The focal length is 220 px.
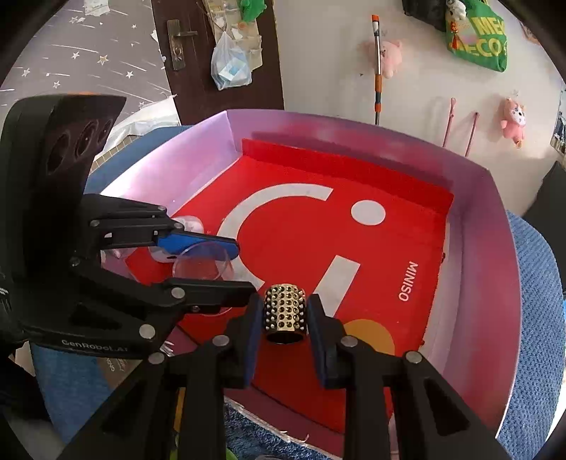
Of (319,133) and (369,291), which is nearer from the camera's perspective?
(369,291)

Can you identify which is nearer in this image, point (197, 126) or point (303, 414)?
point (303, 414)

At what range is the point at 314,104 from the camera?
1162 mm

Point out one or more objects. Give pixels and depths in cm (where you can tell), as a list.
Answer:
- studded gold cylinder [286, 312]: 11.2 cm
- white round case [187, 226]
- blue cloth [537, 318]
- mop handle [377, 63]
- clear round plastic dish [199, 262]
- orange disc [370, 335]: 10.5 cm

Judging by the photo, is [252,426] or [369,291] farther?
[369,291]

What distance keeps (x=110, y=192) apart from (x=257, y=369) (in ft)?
0.68

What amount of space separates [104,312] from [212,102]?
41.66 inches

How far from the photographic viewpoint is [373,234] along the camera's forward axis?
170mm

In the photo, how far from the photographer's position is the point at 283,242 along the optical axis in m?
0.18

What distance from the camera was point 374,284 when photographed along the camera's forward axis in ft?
0.47

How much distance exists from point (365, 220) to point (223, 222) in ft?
0.42

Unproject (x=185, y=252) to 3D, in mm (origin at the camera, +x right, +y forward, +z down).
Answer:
(-65, 134, 4)

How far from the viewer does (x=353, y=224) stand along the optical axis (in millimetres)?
180

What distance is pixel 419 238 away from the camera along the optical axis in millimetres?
158

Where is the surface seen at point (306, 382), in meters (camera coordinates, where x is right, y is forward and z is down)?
(0.013, 0.108, 0.079)

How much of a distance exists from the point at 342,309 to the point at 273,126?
20.4 cm

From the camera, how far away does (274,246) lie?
0.574 feet

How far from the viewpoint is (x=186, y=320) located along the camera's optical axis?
138mm
